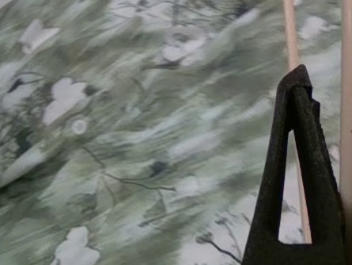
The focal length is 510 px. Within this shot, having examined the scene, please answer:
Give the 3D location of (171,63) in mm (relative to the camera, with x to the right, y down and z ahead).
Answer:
(-2, -58, 431)

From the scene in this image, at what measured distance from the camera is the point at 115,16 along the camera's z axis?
502mm

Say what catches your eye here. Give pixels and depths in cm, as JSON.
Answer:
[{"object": "shirt", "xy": [181, 94], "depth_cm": 40.9}]

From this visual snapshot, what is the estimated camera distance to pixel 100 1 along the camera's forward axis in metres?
0.524

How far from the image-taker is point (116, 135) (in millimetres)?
414

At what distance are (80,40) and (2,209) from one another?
0.168m

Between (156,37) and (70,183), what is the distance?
0.146 meters

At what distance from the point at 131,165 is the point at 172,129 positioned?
4.0 cm

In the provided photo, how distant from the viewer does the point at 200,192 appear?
14.09 inches

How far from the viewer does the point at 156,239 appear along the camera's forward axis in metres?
0.358

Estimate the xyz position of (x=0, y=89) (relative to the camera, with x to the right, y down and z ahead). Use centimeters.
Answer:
(-16.5, -4.3, 53.3)

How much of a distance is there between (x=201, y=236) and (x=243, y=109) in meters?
0.096

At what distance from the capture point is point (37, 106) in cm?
48.7

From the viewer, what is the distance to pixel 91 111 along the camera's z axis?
1.460 feet

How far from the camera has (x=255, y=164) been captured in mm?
346
